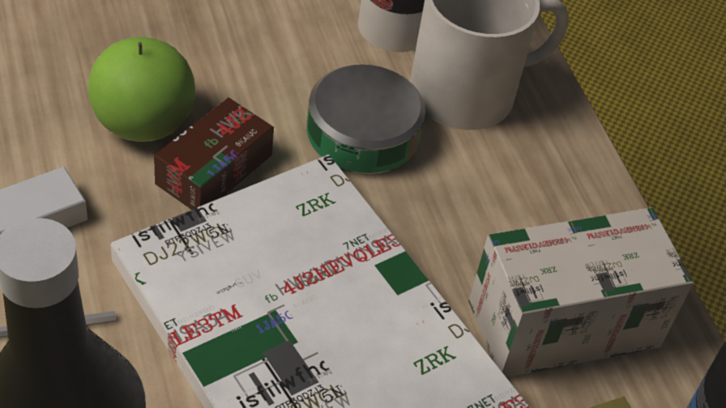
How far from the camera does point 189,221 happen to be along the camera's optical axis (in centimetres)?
85.0

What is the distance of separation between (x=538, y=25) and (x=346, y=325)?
14.15 inches

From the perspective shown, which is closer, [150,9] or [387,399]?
[387,399]

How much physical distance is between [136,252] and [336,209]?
0.457 feet

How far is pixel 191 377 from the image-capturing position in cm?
78.2

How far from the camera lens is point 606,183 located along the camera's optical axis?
93.8 cm

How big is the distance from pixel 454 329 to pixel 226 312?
0.147 m

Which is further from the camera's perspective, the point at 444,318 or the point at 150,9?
the point at 150,9

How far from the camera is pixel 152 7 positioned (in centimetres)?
100.8

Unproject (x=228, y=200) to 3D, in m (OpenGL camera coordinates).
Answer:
(-0.092, 0.002, -0.865)

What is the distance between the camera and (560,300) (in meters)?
0.770

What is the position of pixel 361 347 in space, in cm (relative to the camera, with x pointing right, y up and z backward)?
(-0.1, -9.1, -80.0)

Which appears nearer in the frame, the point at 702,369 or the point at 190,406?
the point at 190,406

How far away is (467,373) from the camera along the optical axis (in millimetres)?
796

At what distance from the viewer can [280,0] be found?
1030 mm

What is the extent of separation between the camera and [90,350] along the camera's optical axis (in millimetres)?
526

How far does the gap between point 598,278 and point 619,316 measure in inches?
1.29

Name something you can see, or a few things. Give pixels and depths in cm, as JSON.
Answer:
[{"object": "box", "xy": [578, 291], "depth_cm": 77.6}, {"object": "can", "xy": [365, 118], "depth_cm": 90.6}, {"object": "mug", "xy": [476, 62], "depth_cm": 90.4}]
